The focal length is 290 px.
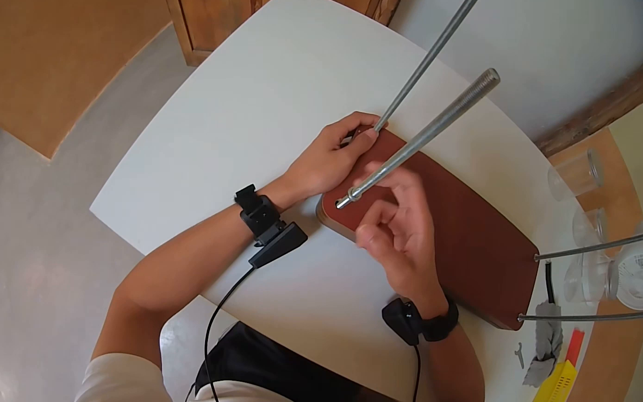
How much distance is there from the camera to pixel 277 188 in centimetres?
30.3

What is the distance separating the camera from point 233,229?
299mm

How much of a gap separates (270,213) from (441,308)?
0.219 meters

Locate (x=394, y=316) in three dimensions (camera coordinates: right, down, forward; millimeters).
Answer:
(95, 138, 324)

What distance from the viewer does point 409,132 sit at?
43.3 cm

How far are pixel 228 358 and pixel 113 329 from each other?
316 millimetres

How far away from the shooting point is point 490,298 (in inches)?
13.82

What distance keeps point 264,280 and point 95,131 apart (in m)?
1.335

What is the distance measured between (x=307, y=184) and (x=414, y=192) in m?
0.114

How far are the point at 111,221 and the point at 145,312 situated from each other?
0.157 meters

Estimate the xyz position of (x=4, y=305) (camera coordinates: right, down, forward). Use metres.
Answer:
(-1.542, 0.526, 0.659)

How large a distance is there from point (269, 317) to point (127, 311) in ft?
0.557

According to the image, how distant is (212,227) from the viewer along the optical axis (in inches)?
11.32

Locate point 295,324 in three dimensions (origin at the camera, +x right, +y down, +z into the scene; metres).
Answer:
(-0.028, 0.155, 0.336)

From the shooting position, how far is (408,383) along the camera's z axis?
1.204 feet

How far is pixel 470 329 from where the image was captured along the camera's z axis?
393mm

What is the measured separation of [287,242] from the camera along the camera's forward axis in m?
0.324

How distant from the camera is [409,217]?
0.269 metres
